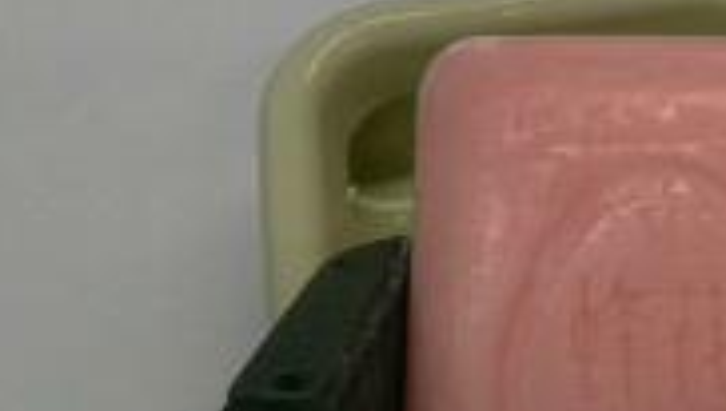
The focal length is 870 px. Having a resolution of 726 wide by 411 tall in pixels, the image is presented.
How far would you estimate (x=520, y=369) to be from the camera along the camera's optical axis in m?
0.078

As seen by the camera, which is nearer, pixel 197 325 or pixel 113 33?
pixel 197 325

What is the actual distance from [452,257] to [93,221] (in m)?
0.093

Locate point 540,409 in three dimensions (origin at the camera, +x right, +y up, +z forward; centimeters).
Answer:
(1.6, -1.8, 7.6)

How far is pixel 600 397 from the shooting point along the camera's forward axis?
0.075 meters

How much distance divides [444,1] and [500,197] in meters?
0.055

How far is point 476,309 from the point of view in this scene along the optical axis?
8.1 cm

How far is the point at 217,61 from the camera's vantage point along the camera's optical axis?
17.2 cm

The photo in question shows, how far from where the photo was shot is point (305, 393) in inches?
2.71

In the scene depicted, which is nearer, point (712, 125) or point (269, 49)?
point (712, 125)

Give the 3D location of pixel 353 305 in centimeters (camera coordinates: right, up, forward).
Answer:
(-0.1, -0.9, 8.3)

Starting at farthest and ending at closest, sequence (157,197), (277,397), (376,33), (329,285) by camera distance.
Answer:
1. (157,197)
2. (376,33)
3. (329,285)
4. (277,397)

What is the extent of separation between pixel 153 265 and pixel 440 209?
80 millimetres

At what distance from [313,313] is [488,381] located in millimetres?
17

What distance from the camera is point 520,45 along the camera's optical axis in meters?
0.089

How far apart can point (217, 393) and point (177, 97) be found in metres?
0.058

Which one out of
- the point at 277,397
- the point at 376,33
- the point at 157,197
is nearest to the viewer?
the point at 277,397

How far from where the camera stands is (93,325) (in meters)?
0.151

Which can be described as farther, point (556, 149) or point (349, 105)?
point (349, 105)

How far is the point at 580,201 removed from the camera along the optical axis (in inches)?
3.20

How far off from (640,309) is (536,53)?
1.12 inches

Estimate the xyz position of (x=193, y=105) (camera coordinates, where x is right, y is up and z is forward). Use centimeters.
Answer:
(-2.9, 1.8, 16.8)

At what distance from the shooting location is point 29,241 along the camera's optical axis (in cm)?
16.0
